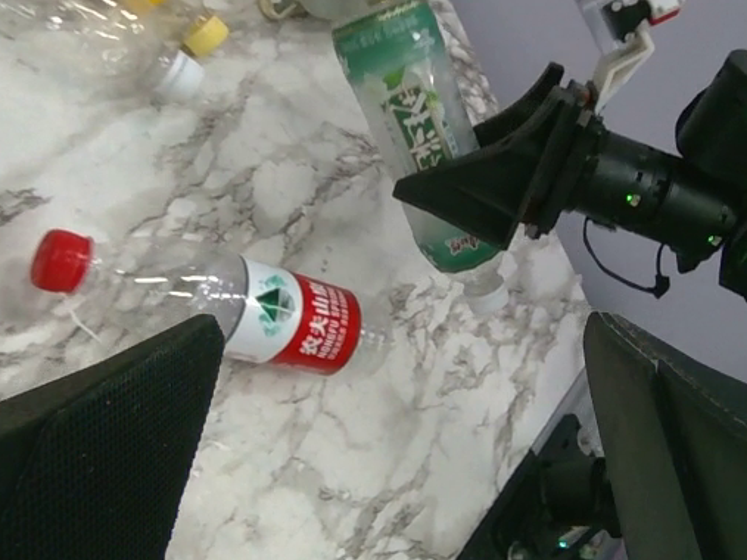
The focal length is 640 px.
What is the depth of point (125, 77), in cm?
42.4
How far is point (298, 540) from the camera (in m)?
0.423
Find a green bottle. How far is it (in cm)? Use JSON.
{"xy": [388, 46], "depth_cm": 36.7}
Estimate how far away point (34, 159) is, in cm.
36.5
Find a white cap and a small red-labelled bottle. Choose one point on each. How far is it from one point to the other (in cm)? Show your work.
White cap: pixel (176, 87), depth ≈ 40.4 cm
Small red-labelled bottle: pixel (298, 323), depth ≈ 39.6 cm
Gap in the image plane ≈ 16.8 cm
Depth gap = 40.4 − 39.6 = 0.8 cm
Straight-line distance = √(gap in the image plane² + depth gap²) = √(16.8² + 0.8²) = 16.8 cm
